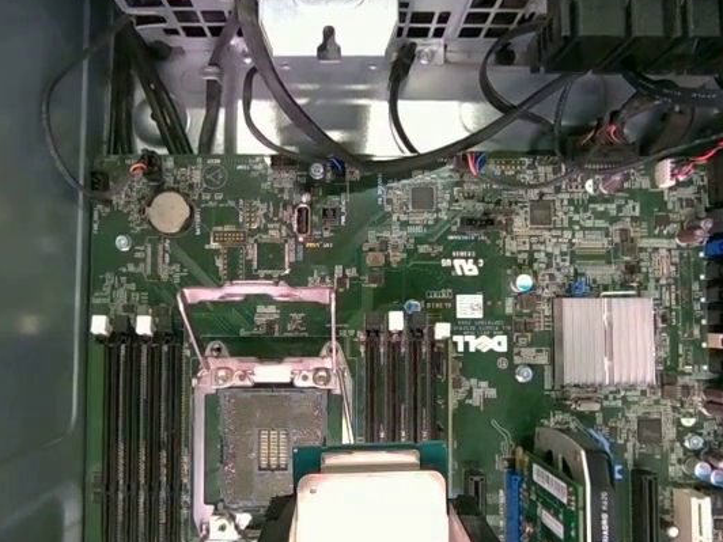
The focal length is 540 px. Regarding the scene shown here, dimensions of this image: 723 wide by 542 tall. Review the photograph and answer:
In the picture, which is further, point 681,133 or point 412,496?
point 681,133

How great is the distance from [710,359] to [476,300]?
0.390 feet

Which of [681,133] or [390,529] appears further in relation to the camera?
[681,133]

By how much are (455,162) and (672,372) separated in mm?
148

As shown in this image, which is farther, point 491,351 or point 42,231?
point 491,351

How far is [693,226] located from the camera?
26.6 centimetres

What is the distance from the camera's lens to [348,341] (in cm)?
26.1

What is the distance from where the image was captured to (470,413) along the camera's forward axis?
0.26 metres

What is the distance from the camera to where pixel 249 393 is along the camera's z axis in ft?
0.83

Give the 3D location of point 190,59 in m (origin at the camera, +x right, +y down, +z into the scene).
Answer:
(-0.091, -0.114, 0.289)

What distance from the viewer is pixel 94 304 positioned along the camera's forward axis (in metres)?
0.26

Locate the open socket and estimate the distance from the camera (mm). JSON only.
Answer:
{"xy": [271, 438], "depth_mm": 253}

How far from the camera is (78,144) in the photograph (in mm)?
254

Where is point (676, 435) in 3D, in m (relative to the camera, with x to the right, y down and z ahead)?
(0.154, 0.081, 0.263)

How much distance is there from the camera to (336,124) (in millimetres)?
285

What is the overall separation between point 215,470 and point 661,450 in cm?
21.7

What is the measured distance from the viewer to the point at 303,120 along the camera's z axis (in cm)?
21.6

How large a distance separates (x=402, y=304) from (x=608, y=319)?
97 mm

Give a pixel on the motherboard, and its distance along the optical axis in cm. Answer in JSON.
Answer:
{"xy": [453, 232], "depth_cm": 26.8}
